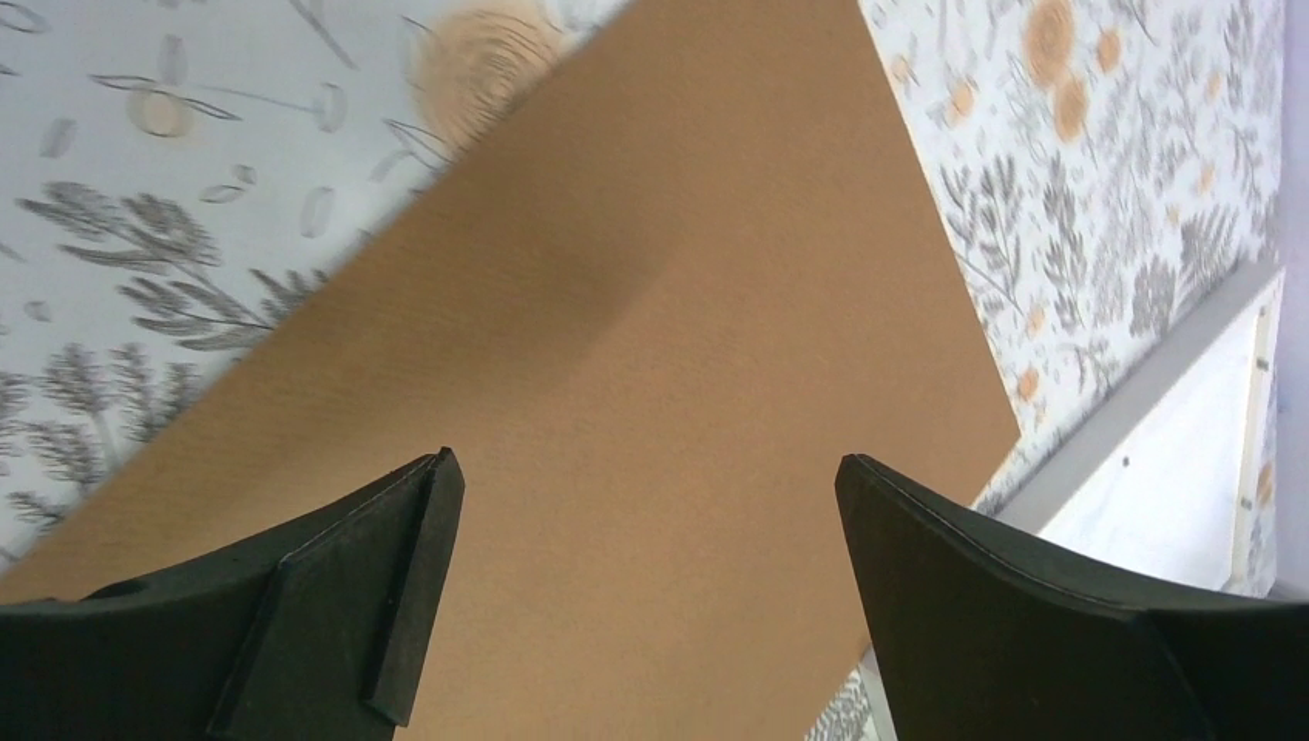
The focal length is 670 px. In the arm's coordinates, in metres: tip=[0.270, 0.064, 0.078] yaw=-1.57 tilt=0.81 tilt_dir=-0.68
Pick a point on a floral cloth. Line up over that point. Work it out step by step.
Floral cloth: at (229, 130)
Spot straight below the gripper: (530, 389)
Error right in the picture: about -0.068 m
Error up in the picture: about 0.072 m
Picture right, in the arm's axes = (cos(yaw), sin(yaw)) = (cos(-1.57), sin(-1.57)) = (0.001, -1.000)
Picture up, in the arm's axes = (-sin(yaw), cos(yaw)) = (1.000, 0.001)
Move = error right * picture right + error up * picture up = -0.068 * (0.001, -1.000) + 0.072 * (1.000, 0.001) = (0.072, 0.068) m
Target = tip + move = (0.270, 0.064) + (0.072, 0.068) = (0.342, 0.132) m
Distance to move = sqrt(0.072^2 + 0.068^2) = 0.099 m
Lined up before moving (within 0.02 m)? 0.099 >= 0.02, so no
